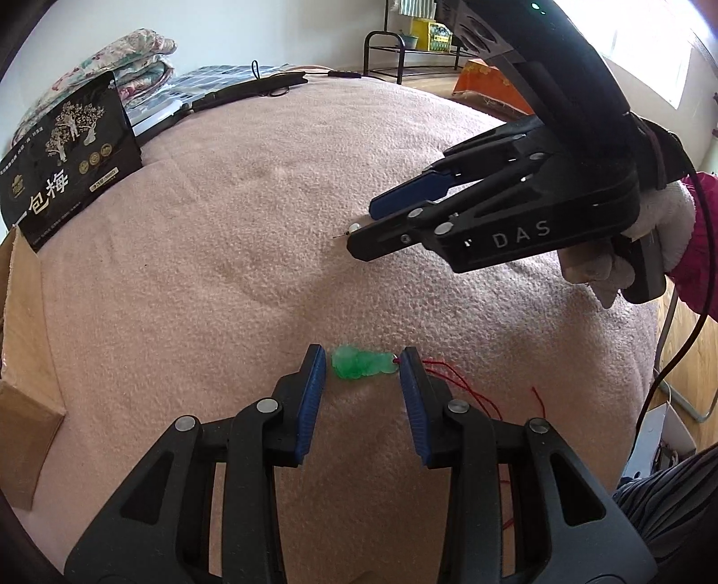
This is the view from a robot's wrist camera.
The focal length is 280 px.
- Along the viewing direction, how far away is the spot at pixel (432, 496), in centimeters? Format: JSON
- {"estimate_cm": 9.0}
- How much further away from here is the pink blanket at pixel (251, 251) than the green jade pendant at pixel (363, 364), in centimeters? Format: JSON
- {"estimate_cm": 4.0}
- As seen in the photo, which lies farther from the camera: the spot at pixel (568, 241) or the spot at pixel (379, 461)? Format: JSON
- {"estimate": "spot at pixel (379, 461)"}
